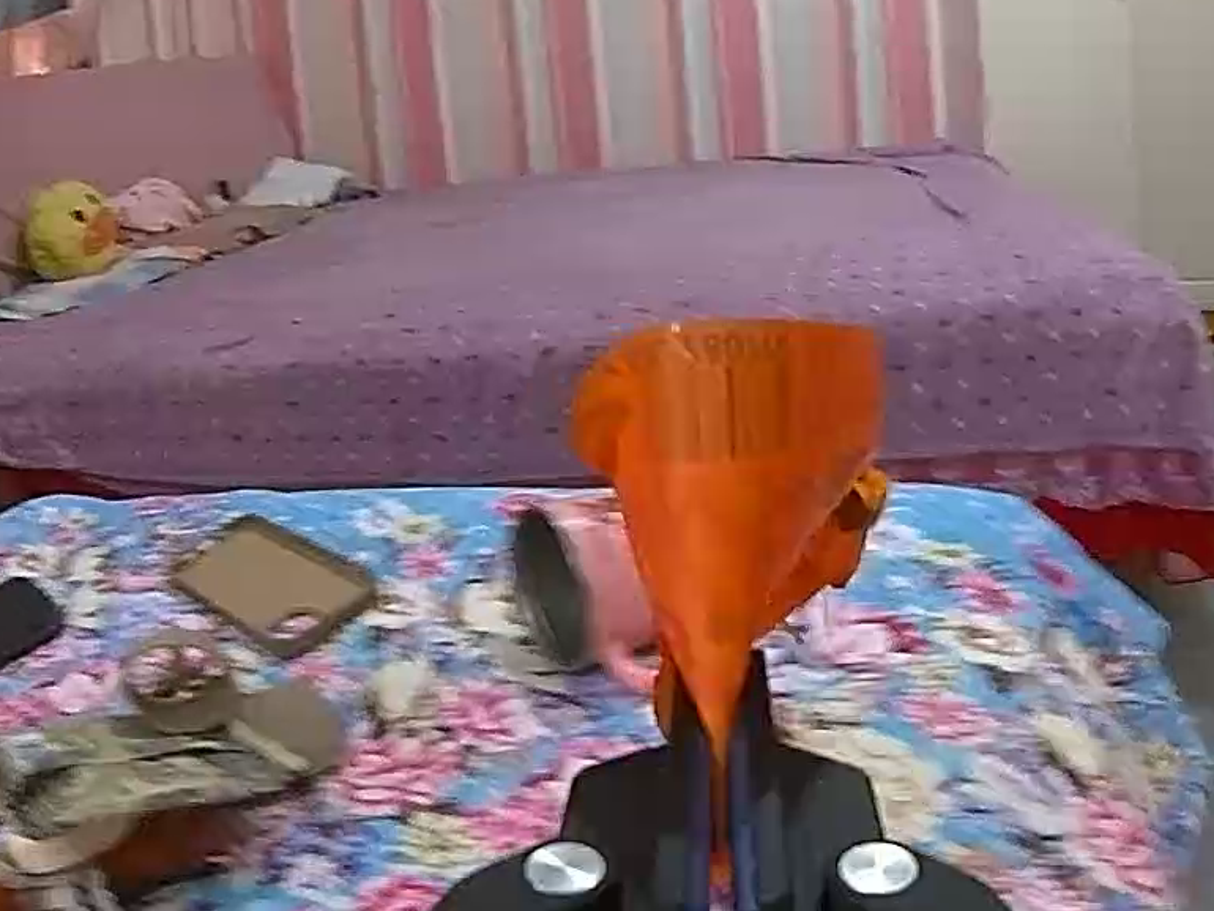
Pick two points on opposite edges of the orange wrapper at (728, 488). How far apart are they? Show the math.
Real size ≈ 4.4 cm
Edge pixels: (724, 322), (734, 710)
Size in the image = √((734 - 724)² + (710 - 322)²) = 388 px
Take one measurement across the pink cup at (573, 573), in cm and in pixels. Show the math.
Real size ≈ 7.8 cm
Edge pixels: (549, 502), (607, 671)
Size in the image = √((607 - 549)² + (671 - 502)²) = 179 px
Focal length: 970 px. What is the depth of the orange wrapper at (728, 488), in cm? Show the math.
Distance from the camera = focal length · real size / size in the image = 970 · 4.4 / 388 = 11.0 cm
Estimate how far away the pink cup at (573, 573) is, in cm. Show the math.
Distance from the camera = focal length · real size / size in the image = 970 · 7.8 / 179 = 42.3 cm
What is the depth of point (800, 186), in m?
1.972
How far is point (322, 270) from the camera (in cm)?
157.5
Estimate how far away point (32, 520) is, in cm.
59.8
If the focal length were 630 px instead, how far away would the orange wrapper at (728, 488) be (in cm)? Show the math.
Distance from the camera = focal length · real size / size in the image = 630 · 4.4 / 388 = 7.1 cm
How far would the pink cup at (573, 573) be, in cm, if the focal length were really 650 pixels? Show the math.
Distance from the camera = focal length · real size / size in the image = 650 · 7.8 / 179 = 28.3 cm
